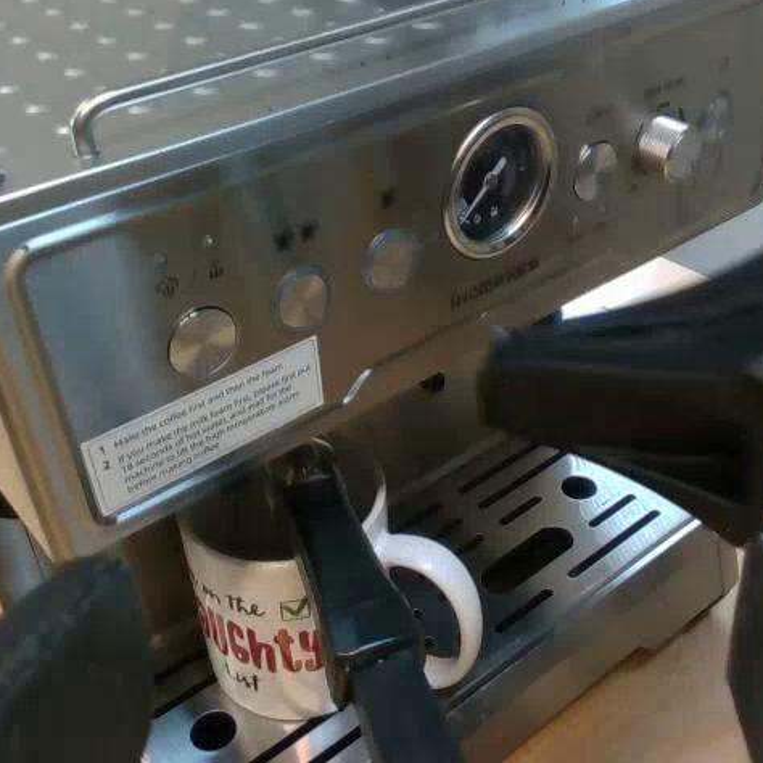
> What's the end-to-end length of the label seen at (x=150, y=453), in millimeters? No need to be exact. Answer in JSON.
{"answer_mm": 67}
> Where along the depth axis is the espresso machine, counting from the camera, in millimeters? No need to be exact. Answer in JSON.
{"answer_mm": 226}
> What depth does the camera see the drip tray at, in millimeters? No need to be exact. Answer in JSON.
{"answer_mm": 469}
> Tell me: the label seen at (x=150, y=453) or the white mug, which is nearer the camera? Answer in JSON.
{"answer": "label"}
